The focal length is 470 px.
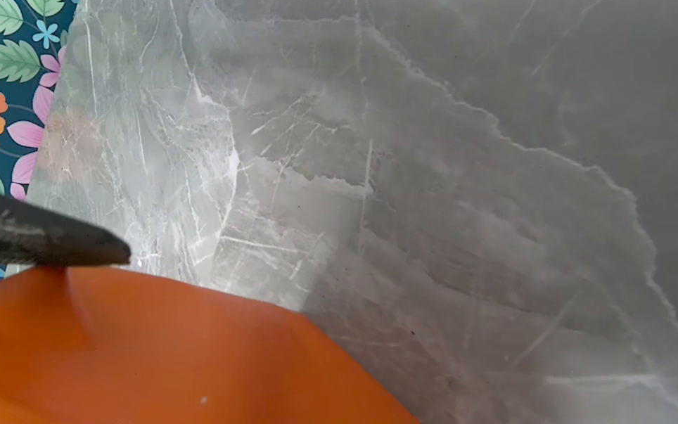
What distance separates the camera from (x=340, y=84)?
0.24 meters

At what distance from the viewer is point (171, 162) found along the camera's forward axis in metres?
0.33

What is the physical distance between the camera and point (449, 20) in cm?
21.4

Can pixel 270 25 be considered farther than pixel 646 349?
Yes

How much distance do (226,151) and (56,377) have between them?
0.22 meters

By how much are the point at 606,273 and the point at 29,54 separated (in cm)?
66.2

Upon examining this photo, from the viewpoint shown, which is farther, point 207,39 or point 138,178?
point 138,178

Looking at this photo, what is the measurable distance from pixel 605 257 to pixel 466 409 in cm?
6.8

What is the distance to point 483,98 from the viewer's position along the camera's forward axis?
7.85 inches

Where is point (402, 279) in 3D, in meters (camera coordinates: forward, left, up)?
(0.206, -0.025, -0.026)

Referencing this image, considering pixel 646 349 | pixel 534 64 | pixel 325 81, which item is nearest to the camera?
pixel 646 349

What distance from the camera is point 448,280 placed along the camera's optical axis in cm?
19.5

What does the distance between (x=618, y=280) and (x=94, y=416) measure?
0.15 m

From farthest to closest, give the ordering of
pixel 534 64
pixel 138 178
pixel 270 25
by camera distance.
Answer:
pixel 138 178 → pixel 270 25 → pixel 534 64

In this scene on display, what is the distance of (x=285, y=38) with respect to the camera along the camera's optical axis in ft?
0.91

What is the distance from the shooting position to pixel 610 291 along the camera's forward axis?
16.4cm

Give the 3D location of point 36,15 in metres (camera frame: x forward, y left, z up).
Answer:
(0.554, 0.396, 0.242)

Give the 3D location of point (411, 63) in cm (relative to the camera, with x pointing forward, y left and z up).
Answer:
(22.2, -3.1, 6.4)

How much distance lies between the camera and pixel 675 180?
160 millimetres

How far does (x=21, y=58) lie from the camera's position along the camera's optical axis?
0.55 metres

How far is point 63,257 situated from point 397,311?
140 millimetres

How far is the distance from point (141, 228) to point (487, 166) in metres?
0.26

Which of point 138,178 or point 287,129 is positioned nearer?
point 287,129
